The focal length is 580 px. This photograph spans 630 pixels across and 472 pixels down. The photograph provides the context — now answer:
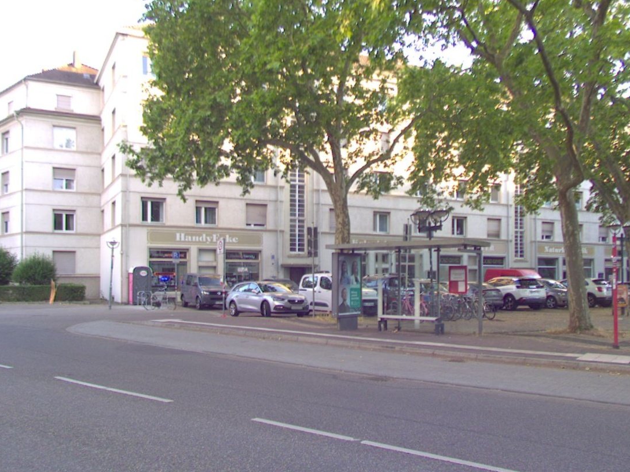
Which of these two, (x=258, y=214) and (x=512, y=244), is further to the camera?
(x=512, y=244)

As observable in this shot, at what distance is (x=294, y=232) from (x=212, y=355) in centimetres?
2838

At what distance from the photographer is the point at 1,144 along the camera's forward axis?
1737 inches

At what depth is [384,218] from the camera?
45391 mm

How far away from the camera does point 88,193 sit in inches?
1688

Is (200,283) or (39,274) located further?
(39,274)

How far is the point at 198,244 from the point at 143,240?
11.7ft

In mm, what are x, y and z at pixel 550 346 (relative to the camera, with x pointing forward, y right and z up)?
(13254, 5311, -2446)

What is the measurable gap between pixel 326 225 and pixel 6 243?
24208 mm

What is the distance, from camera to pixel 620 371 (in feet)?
35.3

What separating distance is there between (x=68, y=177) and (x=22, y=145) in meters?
3.75

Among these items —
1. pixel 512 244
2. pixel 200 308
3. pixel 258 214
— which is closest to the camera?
pixel 200 308

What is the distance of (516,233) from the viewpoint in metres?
51.7

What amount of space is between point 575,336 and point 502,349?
3006 mm

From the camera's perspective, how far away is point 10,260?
37122 millimetres

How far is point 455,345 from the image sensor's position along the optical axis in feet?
44.7

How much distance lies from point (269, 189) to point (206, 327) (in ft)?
74.5

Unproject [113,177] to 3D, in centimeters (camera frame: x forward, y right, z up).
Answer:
(3881, -1366, 387)

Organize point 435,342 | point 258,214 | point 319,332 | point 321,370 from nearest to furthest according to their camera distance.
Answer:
point 321,370
point 435,342
point 319,332
point 258,214

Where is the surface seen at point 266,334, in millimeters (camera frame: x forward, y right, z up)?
(16216, -1398, -2732)

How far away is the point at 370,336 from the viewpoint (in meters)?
15.5

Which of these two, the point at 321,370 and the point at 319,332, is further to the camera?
the point at 319,332

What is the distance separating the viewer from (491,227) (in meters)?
50.0
